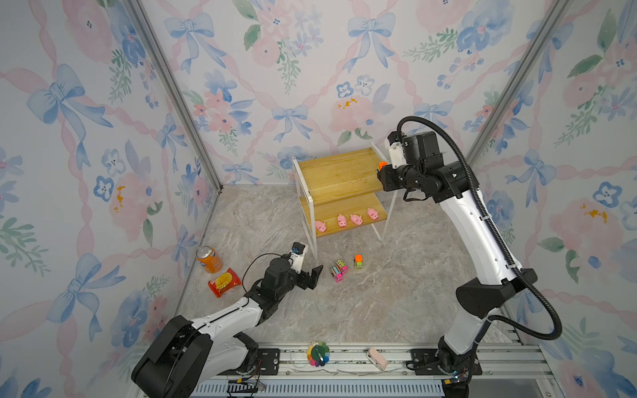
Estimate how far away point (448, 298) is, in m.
0.88
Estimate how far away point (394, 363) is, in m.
0.77
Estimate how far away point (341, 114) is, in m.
0.98
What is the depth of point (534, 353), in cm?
78.4
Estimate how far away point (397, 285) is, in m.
0.91
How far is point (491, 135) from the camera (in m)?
0.99
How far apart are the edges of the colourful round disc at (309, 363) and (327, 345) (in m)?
0.07
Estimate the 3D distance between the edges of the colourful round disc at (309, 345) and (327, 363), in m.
0.07
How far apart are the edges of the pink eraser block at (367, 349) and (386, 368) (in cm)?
7.5
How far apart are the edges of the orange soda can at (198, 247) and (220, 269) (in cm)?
11.6
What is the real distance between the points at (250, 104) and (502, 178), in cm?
99.6
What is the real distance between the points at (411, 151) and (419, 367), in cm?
63.8
